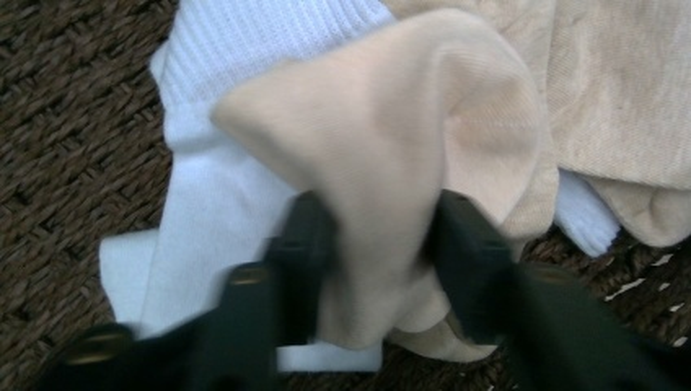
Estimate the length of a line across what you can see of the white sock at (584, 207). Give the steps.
True span ≈ 1.9 cm
Opposite edges: (563, 230), (597, 195)
Span in the image = √((597 − 563)² + (230 − 195)²) = 49 px
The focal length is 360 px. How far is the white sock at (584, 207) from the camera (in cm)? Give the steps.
Distance from the camera = focal length × true span / span in the image = 360 × 1.9 / 49 = 14.0 cm
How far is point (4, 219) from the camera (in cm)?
11.3
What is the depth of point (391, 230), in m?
0.079
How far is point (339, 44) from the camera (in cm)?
10.0
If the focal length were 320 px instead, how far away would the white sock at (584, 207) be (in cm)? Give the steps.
Distance from the camera = focal length × true span / span in the image = 320 × 1.9 / 49 = 12.4 cm
